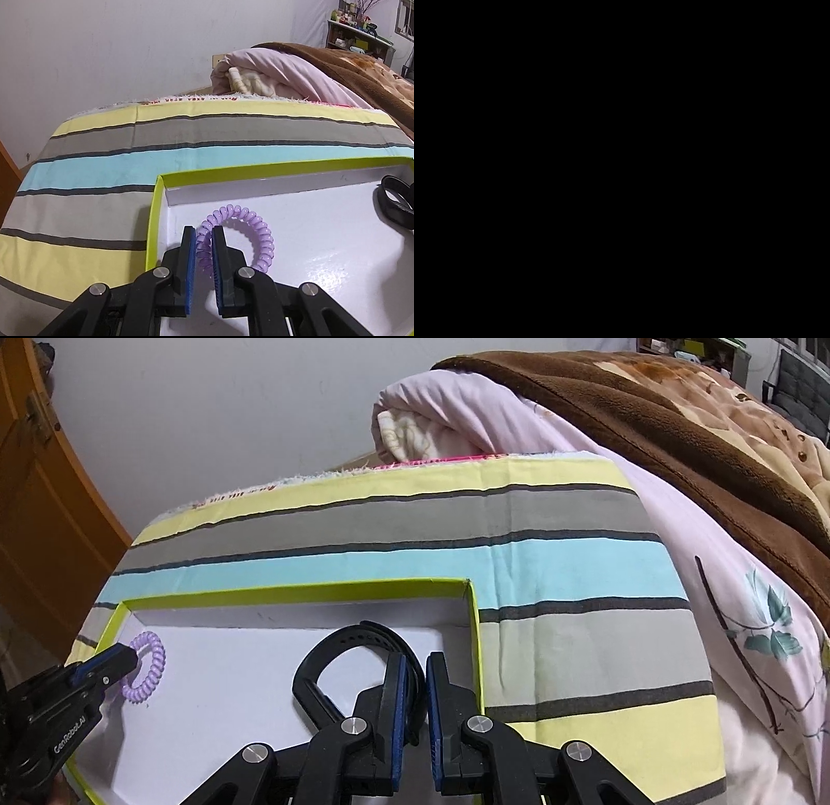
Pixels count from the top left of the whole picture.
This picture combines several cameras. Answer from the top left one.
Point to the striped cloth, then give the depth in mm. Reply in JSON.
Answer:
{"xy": [89, 165], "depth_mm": 191}

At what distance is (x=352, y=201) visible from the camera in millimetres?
153

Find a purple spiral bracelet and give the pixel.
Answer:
[261,233]

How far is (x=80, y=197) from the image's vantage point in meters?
0.163

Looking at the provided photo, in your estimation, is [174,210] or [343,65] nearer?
[174,210]

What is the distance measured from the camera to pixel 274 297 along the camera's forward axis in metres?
0.060

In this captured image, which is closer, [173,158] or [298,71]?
[173,158]

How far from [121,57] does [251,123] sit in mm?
966

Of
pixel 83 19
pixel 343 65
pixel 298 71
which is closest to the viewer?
pixel 298 71

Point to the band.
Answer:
(399, 205)

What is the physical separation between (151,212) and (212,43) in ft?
4.196

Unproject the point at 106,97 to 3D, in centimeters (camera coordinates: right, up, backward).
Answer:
(-53.5, 38.6, -97.3)

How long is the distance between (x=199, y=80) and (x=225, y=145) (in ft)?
3.825

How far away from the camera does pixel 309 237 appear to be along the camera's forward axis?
0.133 metres

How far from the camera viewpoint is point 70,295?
0.330 feet

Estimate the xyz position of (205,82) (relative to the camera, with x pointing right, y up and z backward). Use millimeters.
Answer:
(-6, 561, -1276)

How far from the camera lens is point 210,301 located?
0.345ft

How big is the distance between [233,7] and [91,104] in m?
1.036

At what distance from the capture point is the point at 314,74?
412mm

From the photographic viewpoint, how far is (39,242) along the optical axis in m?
0.125
